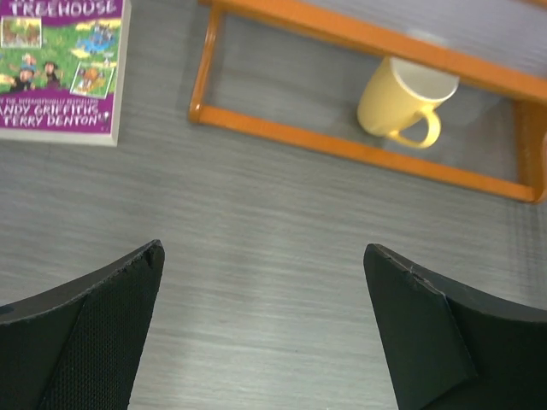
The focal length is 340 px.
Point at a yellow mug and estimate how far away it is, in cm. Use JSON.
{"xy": [403, 93], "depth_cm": 34.0}
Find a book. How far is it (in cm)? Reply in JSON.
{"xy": [63, 47], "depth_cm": 36.8}
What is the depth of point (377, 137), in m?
0.450
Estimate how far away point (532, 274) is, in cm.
45.8
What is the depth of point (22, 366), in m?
0.062
